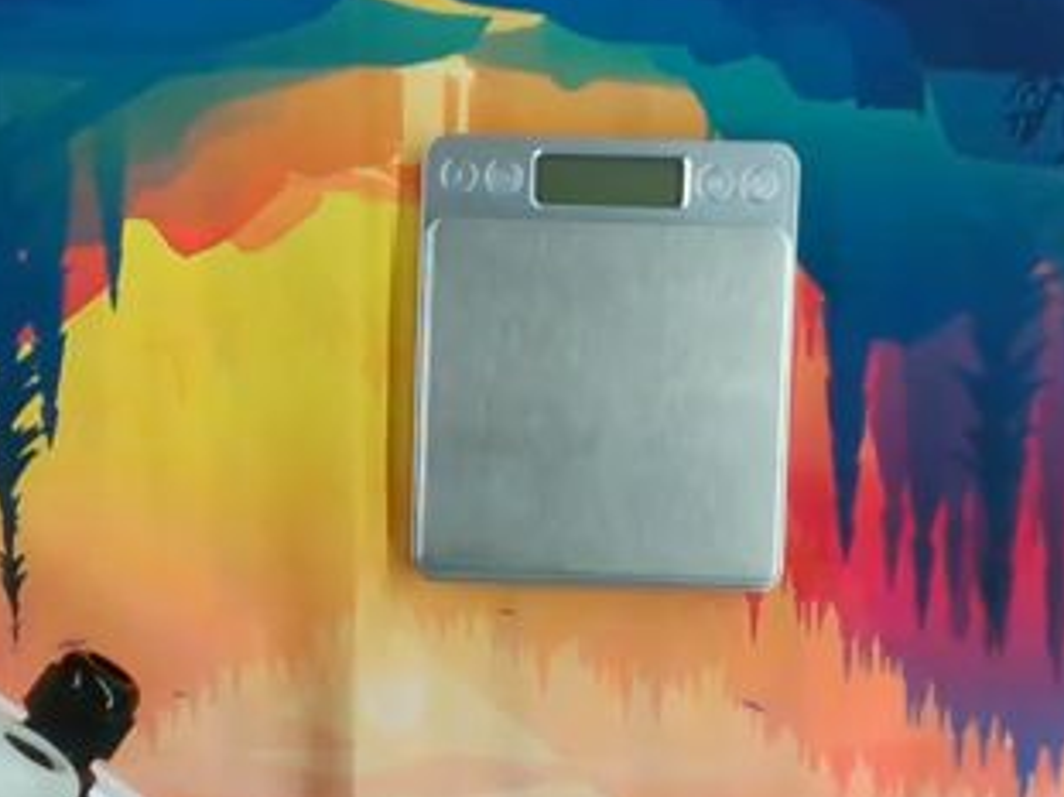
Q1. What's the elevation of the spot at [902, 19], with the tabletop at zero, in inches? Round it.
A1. 0 inches.

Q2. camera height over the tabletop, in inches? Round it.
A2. 18 inches.

